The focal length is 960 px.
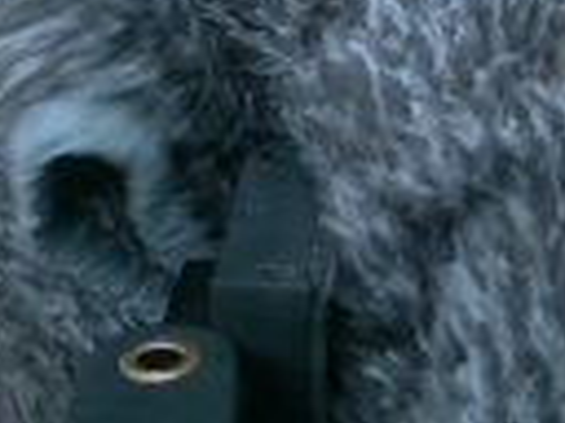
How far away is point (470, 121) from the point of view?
7.8cm

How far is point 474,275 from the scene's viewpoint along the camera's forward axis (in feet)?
0.250

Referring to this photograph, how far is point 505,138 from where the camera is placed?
78mm

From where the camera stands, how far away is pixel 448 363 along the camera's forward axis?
0.075m

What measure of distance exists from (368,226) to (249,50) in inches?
0.90

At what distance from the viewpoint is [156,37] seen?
3.55 inches

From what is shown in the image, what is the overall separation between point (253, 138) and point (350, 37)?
0.056 ft

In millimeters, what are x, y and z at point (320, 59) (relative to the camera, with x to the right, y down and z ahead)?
(3, -14, 84)

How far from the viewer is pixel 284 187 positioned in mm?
88

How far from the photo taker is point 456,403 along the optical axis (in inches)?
2.91

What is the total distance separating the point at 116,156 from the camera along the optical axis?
90mm

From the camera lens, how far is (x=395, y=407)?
0.258ft

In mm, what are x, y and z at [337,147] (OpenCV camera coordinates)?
(5, -6, 82)

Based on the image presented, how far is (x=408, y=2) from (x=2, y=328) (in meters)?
0.051

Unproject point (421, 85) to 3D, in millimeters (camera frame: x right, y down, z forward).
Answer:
(12, -11, 80)
